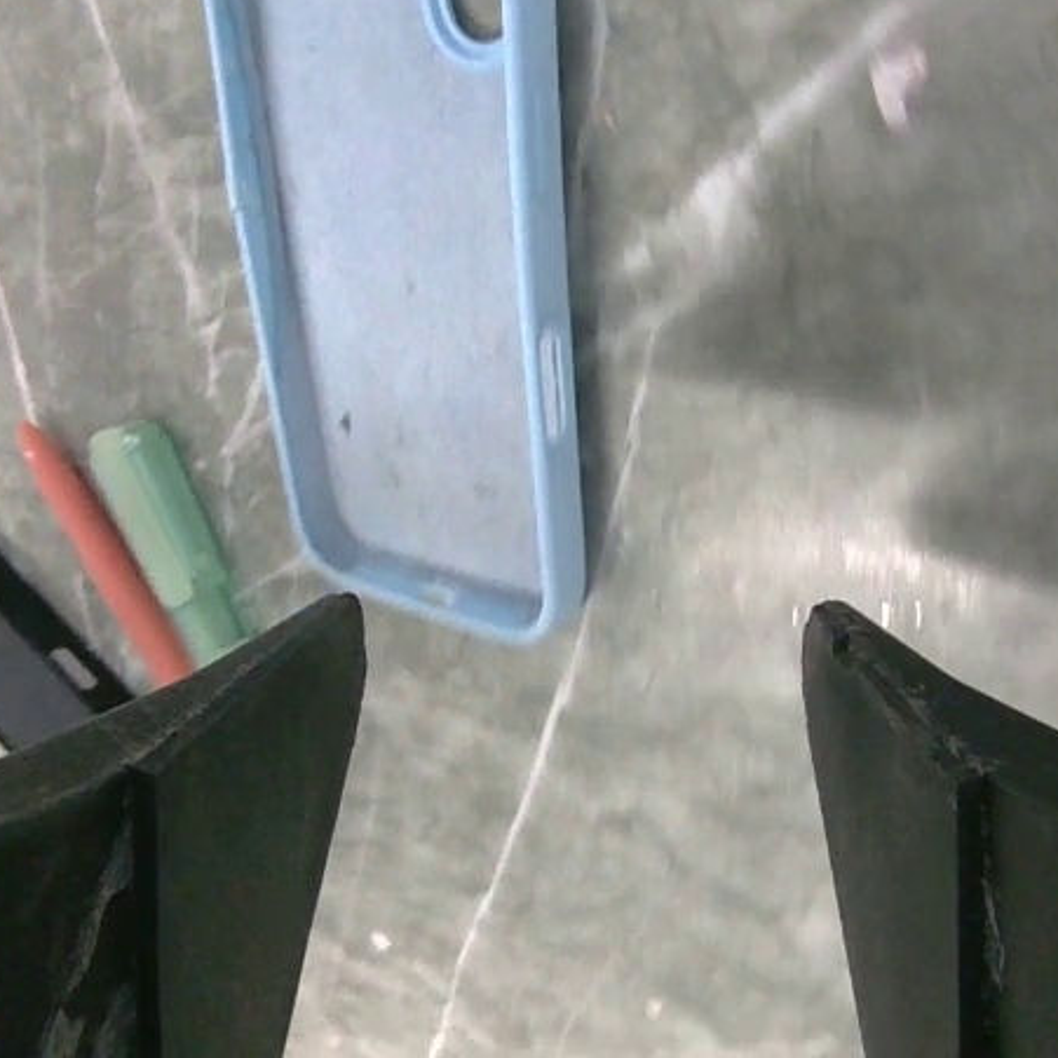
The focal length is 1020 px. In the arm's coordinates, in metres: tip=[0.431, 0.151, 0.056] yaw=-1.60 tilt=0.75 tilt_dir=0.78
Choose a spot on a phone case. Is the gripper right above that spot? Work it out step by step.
Phone case: pixel (388, 109)
Where the gripper would land: (723, 525)
Gap right in the picture ≈ -0.069 m
Gap up in the picture ≈ 0.068 m
Picture right, in the arm's axes = (cos(yaw), sin(yaw)) = (cos(-1.60), sin(-1.60)) = (-0.029, -1.000)
Picture up, in the arm's axes = (-sin(yaw), cos(yaw)) = (1.000, -0.029)
Move = gap right · picture right + gap up · picture up = -0.069 · (-0.029, -1.000) + 0.068 · (1.000, -0.029) = (0.070, 0.067) m
Goal = tip + move = (0.431, 0.151) + (0.070, 0.067) = (0.501, 0.218) m
Length of the move = √(0.070² + 0.067²) = 0.097 m
Lined up (within 0.02 m)? 0.097 ≥ 0.02, so no
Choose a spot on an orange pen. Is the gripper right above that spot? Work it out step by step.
Orange pen: pixel (83, 519)
Where the gripper would land: (723, 525)
Gap right in the picture ≈ -0.200 m
Gap up in the picture ≈ -0.043 m
Picture right, in the arm's axes = (cos(yaw), sin(yaw)) = (cos(-1.60), sin(-1.60)) = (-0.029, -1.000)
Picture up, in the arm's axes = (-sin(yaw), cos(yaw)) = (1.000, -0.029)
Move = gap right · picture right + gap up · picture up = -0.200 · (-0.029, -1.000) + (-0.043) · (1.000, -0.029) = (-0.037, 0.201) m
Goal = tip + move = (0.431, 0.151) + (-0.037, 0.201) = (0.394, 0.352) m
Length of the move = √((-0.037)² + 0.201²) = 0.204 m
Lined up (within 0.02 m)? 0.204 ≥ 0.02, so no
